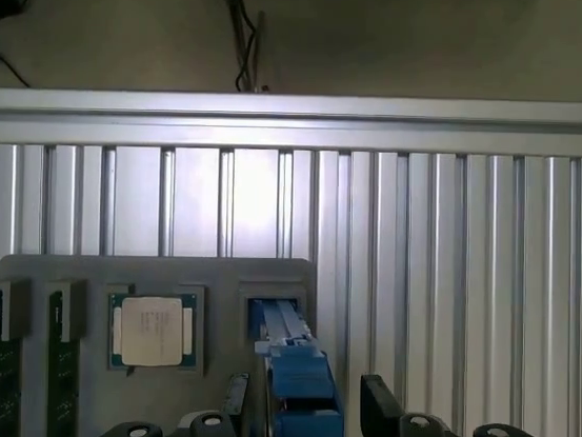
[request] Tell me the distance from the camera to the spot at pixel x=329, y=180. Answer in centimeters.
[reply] 28.0
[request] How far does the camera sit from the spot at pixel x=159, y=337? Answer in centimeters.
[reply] 24.7
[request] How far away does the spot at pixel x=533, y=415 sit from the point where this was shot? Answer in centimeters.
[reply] 28.1
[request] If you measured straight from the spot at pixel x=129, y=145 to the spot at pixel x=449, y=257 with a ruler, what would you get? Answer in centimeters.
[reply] 22.7
